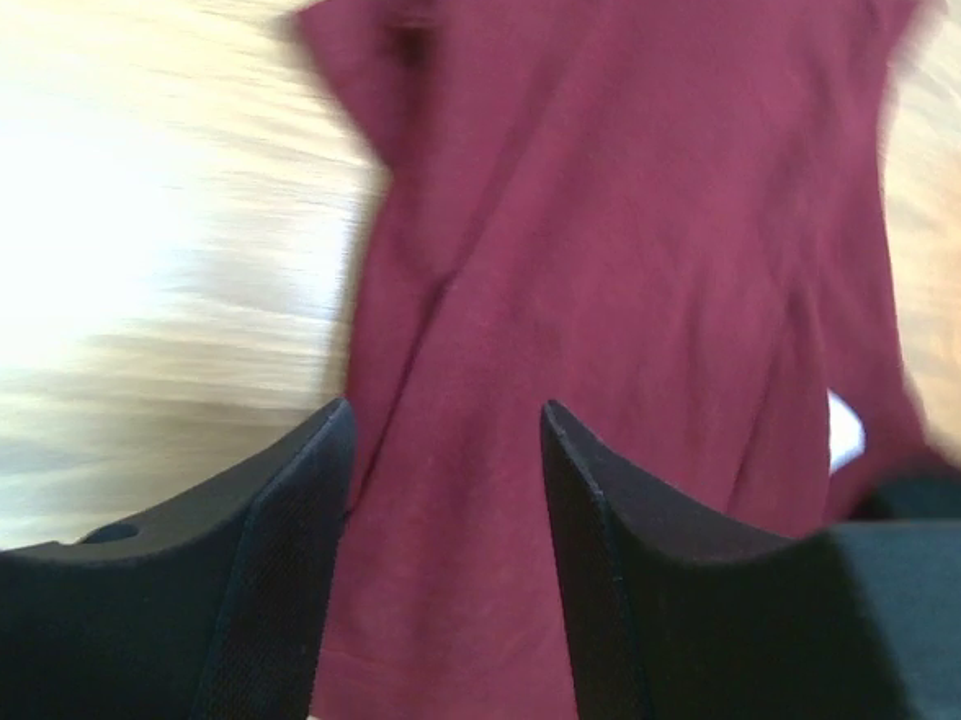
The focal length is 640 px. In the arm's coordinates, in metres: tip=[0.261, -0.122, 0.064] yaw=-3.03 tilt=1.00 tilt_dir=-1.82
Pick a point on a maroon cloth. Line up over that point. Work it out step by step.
Maroon cloth: at (620, 128)
Spot straight below the gripper: (374, 403)
Offset right in the picture ≈ 0.093 m
Offset up in the picture ≈ 0.097 m
Picture right, in the arm's axes = (cos(yaw), sin(yaw)) = (cos(-3.03), sin(-3.03)) = (-0.994, -0.111)
Picture up, in the arm's axes = (-sin(yaw), cos(yaw)) = (0.111, -0.994)
Move = offset right * picture right + offset up * picture up = 0.093 * (-0.994, -0.111) + 0.097 * (0.111, -0.994) = (-0.082, -0.107) m
Target = tip + move = (0.261, -0.122) + (-0.082, -0.107) = (0.179, -0.229) m
Length of the move = sqrt((-0.082)^2 + (-0.107)^2) = 0.135 m
Lined up before moving (within 0.02 m)? 0.135 >= 0.02, so no
